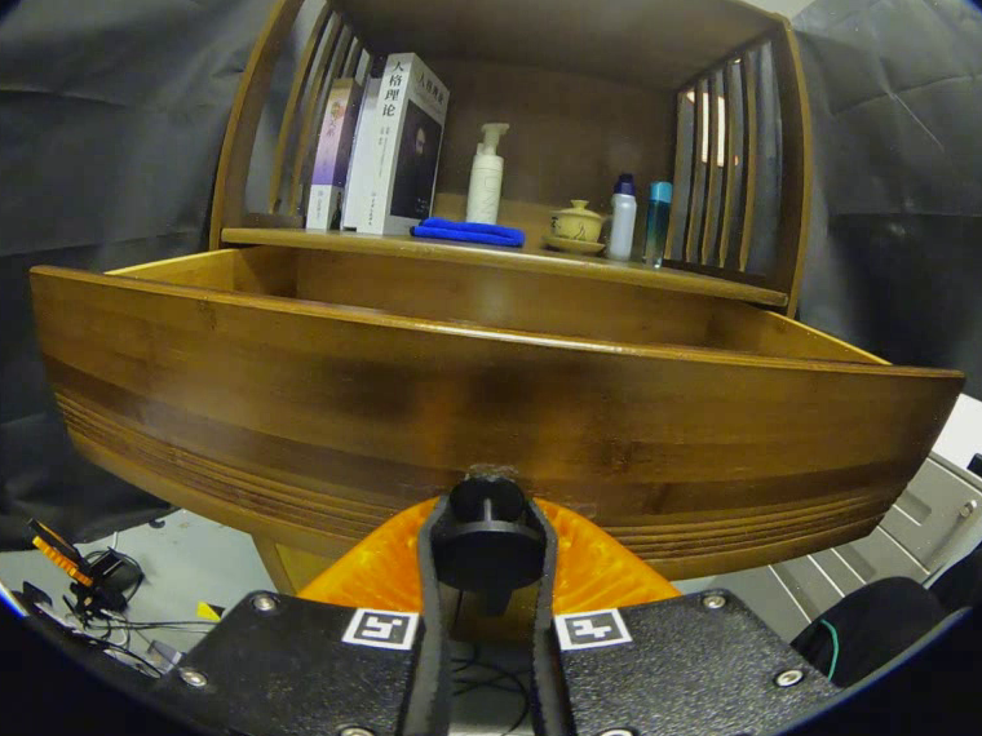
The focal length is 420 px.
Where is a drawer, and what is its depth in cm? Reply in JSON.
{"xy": [296, 382], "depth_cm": 14.1}
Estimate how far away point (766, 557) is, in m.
0.16
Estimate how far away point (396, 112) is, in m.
0.42
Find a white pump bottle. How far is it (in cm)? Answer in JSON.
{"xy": [485, 165], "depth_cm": 53.4}
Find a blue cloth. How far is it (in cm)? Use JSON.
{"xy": [439, 227], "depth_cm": 52.1}
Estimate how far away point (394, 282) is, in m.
0.41
